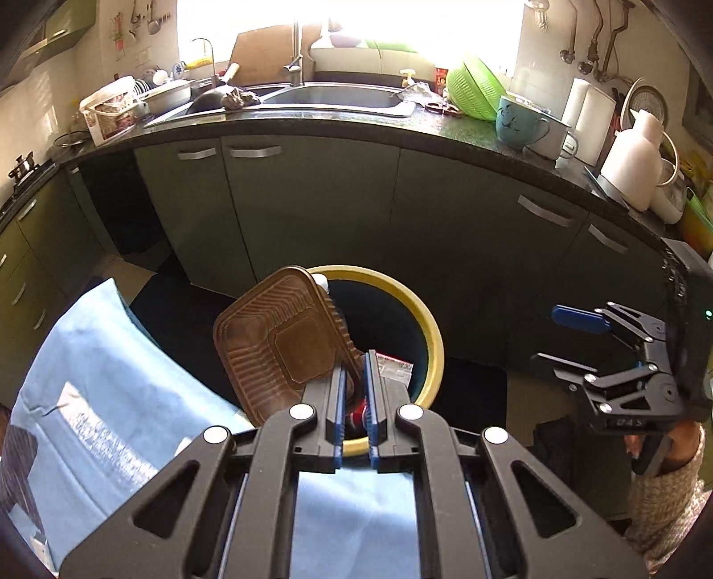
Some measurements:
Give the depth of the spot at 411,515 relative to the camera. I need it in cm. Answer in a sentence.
The camera sees the spot at 411,515 at a depth of 14.9 cm.

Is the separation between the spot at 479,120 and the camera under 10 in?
No

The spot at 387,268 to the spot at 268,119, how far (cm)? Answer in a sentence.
The vector from the spot at 387,268 to the spot at 268,119 has a length of 44.5 cm.

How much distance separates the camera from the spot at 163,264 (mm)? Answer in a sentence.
Seen from the camera, the spot at 163,264 lies at a depth of 1047 mm.

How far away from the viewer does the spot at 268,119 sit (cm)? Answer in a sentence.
In camera coordinates, the spot at 268,119 has a depth of 44.4 cm.

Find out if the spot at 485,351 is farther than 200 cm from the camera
No

